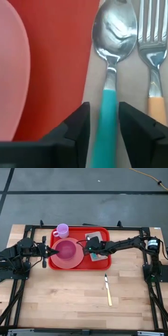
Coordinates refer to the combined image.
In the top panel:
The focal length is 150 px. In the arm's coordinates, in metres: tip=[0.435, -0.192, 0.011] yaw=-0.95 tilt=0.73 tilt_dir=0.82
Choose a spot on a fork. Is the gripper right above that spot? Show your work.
Fork: at (154, 51)
Spot straight below the gripper: (108, 109)
Offset right in the picture ≈ 0.038 m
Offset up in the picture ≈ 0.045 m
Picture right, in the arm's axes = (cos(yaw), sin(yaw)) = (cos(-0.95), sin(-0.95)) = (0.582, -0.813)
Picture up, in the arm's axes = (-sin(yaw), cos(yaw)) = (0.813, 0.582)
Move = offset right · picture right + offset up · picture up = 0.038 · (0.582, -0.813) + 0.045 · (0.813, 0.582) = (0.059, -0.005) m
New position = tip + move = (0.435, -0.192) + (0.059, -0.005) = (0.494, -0.197) m
Distance to move = √(0.059² + (-0.005)²) = 0.059 m
Lined up (within 0.02 m)? 0.059 ≥ 0.02, so no
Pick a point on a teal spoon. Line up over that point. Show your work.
Teal spoon: at (111, 55)
Spot straight below the gripper: (108, 109)
Offset right in the picture ≈ 0.005 m
Offset up in the picture ≈ 0.046 m
Picture right, in the arm's axes = (cos(yaw), sin(yaw)) = (cos(-0.95), sin(-0.95)) = (0.582, -0.813)
Picture up, in the arm's axes = (-sin(yaw), cos(yaw)) = (0.813, 0.582)
Move = offset right · picture right + offset up · picture up = 0.005 · (0.582, -0.813) + 0.046 · (0.813, 0.582) = (0.040, 0.023) m
New position = tip + move = (0.435, -0.192) + (0.040, 0.023) = (0.475, -0.169) m
Distance to move = √(0.040² + 0.023²) = 0.046 m
Lined up already (within 0.02 m)? 0.046 ≥ 0.02, so no
